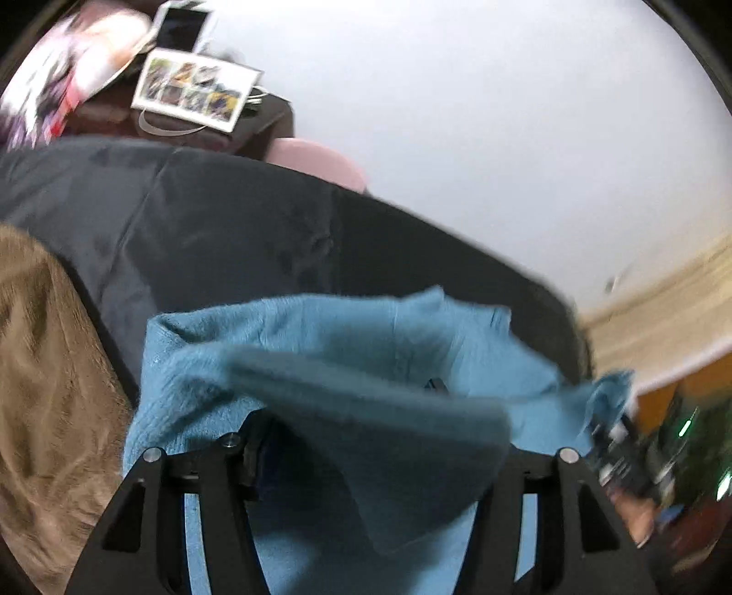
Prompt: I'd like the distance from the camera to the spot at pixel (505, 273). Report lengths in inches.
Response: It's 14.5 in away.

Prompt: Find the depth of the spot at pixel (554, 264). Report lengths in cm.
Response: 85.5 cm.

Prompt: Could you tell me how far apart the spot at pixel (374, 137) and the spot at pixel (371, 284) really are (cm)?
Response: It comes to 62.6 cm.

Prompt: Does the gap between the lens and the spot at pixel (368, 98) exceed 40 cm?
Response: Yes.

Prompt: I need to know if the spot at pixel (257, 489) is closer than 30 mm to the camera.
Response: No.

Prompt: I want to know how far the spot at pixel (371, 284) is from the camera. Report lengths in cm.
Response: Somewhere near 23.0 cm.

